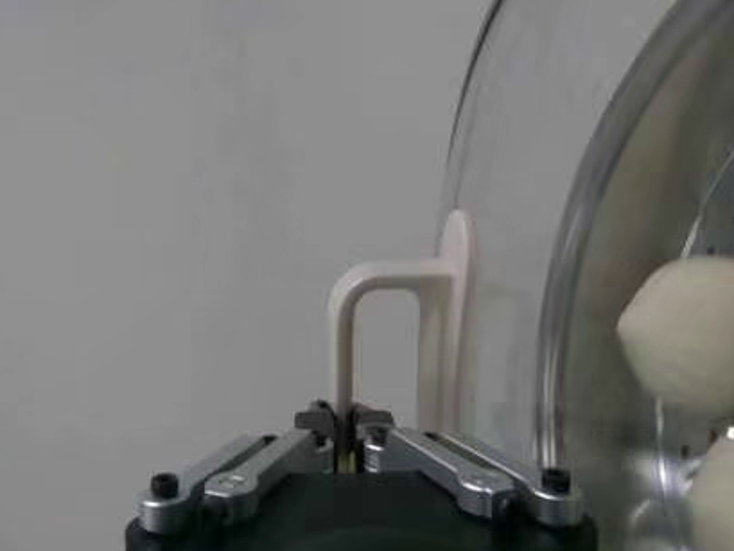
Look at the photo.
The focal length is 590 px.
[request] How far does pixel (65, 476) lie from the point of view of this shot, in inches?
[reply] 21.6
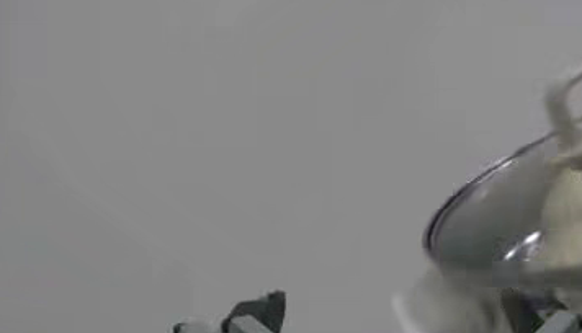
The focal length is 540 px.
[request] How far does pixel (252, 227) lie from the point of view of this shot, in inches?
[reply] 24.7
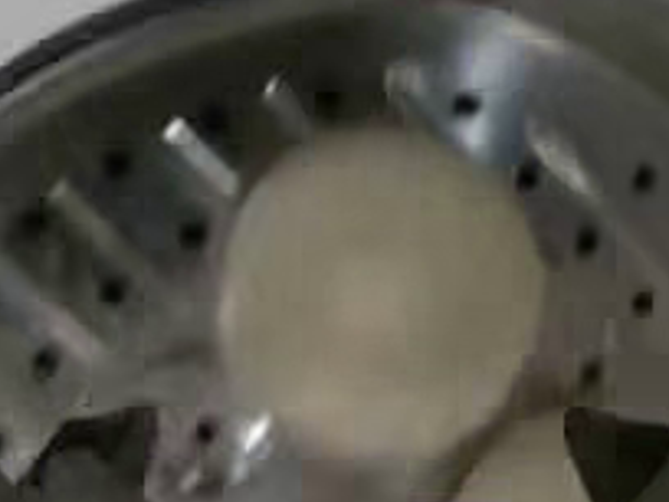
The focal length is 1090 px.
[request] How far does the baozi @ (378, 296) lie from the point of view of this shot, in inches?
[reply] 9.3
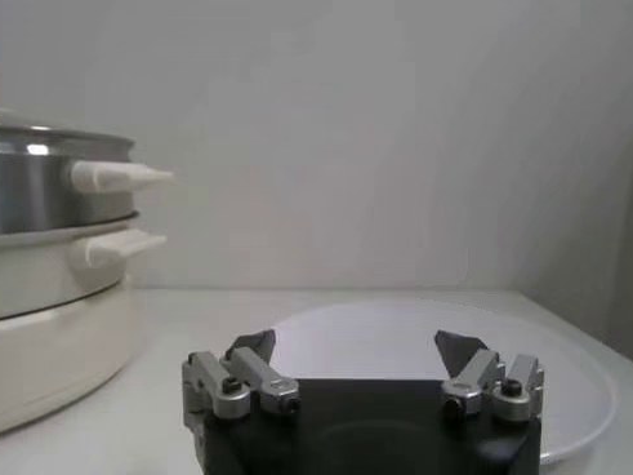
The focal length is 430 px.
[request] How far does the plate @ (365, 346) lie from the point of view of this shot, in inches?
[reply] 17.1
